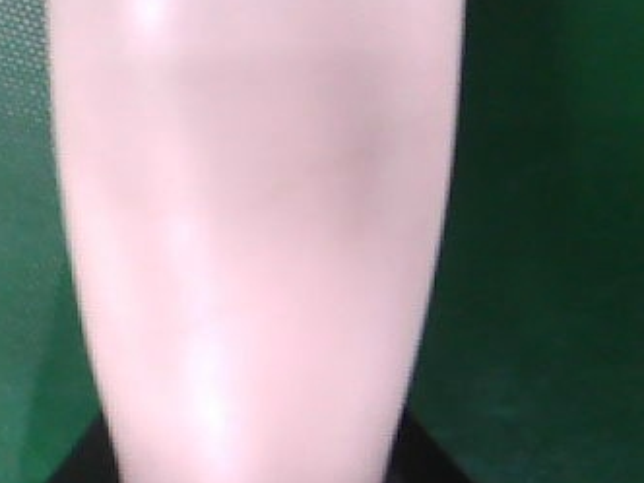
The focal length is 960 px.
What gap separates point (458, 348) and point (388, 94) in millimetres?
107

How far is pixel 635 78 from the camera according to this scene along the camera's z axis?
164mm

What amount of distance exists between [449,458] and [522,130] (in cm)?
8.1

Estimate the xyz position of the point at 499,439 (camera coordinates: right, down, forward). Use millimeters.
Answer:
(34, 38, 191)

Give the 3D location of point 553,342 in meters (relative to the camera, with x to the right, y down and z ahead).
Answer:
(0.043, 0.019, 0.183)

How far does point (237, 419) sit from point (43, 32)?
0.309 ft

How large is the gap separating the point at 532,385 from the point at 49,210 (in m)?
0.096

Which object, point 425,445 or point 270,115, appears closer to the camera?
point 270,115

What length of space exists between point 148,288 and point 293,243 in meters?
0.013

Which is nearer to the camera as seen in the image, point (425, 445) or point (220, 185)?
point (220, 185)

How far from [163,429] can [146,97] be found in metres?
0.031

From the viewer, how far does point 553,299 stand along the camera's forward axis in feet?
0.590

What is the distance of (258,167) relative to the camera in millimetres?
79

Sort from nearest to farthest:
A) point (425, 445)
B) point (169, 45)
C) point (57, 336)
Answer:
1. point (169, 45)
2. point (425, 445)
3. point (57, 336)

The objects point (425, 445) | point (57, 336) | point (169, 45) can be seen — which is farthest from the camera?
point (57, 336)

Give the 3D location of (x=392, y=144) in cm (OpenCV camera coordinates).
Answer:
(0.6, -0.9, 8.4)

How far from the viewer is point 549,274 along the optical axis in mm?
178

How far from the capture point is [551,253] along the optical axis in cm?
17.6

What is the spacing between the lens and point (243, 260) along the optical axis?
81mm

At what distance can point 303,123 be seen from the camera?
8.0 cm

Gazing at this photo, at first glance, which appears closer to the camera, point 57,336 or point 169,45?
point 169,45

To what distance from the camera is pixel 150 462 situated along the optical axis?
0.294 feet

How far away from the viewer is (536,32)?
16.0 cm
